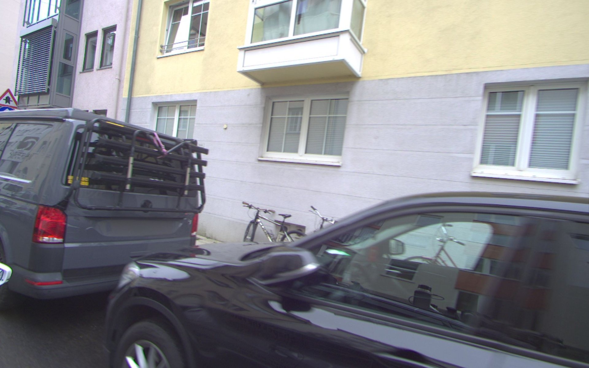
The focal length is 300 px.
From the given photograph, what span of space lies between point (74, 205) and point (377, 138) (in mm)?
4215

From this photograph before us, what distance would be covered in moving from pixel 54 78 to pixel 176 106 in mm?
5888

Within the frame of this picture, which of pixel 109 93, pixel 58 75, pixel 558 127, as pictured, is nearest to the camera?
pixel 558 127

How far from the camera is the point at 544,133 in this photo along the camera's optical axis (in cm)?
410

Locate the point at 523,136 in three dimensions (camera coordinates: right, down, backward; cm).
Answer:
(316, -75, -421)

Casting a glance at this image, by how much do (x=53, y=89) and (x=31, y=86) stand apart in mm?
1501

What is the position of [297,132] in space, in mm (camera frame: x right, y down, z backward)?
(29, -1160, -6120)

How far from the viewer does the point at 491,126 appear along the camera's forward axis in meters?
4.42

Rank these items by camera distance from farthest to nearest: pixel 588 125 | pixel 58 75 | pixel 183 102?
pixel 58 75 → pixel 183 102 → pixel 588 125

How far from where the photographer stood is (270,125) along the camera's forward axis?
253 inches

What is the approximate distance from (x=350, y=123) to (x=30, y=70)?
12.9m

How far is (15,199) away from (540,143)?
6.08 metres

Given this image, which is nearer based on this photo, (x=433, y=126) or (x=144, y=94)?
(x=433, y=126)

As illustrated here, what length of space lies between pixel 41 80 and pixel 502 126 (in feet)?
46.1

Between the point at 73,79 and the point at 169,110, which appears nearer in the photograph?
the point at 169,110

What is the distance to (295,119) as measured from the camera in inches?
242

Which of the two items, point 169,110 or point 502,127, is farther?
point 169,110

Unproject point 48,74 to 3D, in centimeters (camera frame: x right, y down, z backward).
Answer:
(-843, -388, -1034)

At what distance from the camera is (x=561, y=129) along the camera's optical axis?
4.01 m

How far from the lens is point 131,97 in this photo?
886 centimetres

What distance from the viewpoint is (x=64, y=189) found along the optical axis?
2.67m

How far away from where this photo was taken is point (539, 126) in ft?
13.5

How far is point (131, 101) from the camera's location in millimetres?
8851
